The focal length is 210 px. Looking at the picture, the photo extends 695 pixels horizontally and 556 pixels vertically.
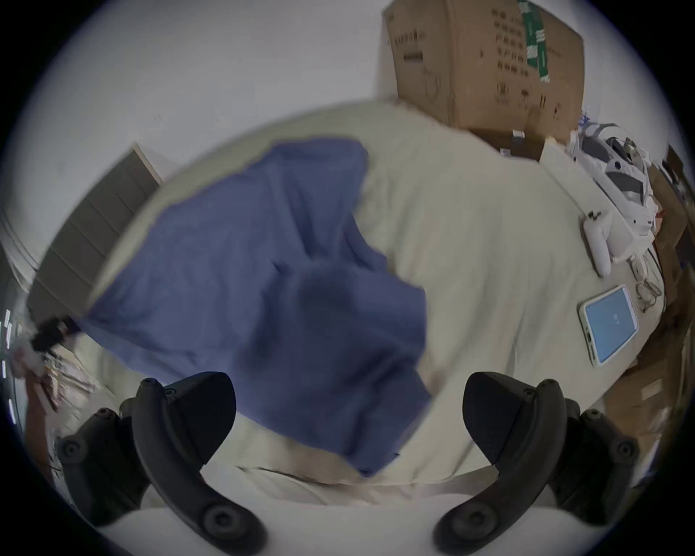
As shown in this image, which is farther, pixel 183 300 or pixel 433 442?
pixel 183 300

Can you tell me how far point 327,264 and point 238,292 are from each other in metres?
0.126

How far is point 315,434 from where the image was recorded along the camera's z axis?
0.129 m

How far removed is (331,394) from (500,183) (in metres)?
0.371

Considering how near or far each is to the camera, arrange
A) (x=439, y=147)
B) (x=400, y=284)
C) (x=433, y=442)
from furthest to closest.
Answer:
(x=439, y=147) > (x=400, y=284) > (x=433, y=442)

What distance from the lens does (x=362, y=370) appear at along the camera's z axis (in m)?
0.151

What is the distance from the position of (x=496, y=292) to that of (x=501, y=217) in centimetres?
12.0

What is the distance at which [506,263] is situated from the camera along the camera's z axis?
17.7 centimetres

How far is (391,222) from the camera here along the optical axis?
0.773 ft

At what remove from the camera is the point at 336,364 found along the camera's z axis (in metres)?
0.159

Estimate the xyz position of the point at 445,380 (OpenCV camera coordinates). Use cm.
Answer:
(7.7, 8.1, 13.7)

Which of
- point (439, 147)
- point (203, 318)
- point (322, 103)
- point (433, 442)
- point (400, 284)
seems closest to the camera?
point (433, 442)

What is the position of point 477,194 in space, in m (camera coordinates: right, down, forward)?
(0.185, -0.119, 0.240)

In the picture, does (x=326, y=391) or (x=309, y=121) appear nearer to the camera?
(x=326, y=391)

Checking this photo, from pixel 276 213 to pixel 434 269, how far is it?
0.215 meters

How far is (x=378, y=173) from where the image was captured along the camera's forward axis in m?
0.301

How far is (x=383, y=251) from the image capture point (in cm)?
21.4

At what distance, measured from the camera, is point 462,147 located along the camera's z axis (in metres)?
0.327

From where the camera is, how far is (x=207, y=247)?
297 millimetres

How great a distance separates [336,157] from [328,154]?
0.023 metres

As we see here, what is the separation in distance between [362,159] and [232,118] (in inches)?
38.21

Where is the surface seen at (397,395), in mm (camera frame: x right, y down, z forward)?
(37, 86, 133)

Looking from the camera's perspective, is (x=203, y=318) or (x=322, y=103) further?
(x=322, y=103)
